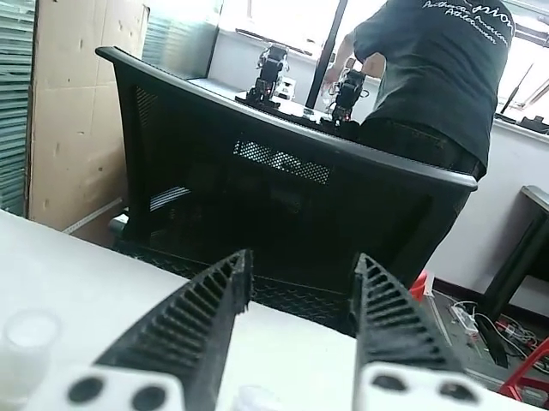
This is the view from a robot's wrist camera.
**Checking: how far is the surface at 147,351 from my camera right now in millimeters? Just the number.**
89

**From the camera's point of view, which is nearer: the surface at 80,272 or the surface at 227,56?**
surface at 80,272

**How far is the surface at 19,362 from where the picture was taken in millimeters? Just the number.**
304

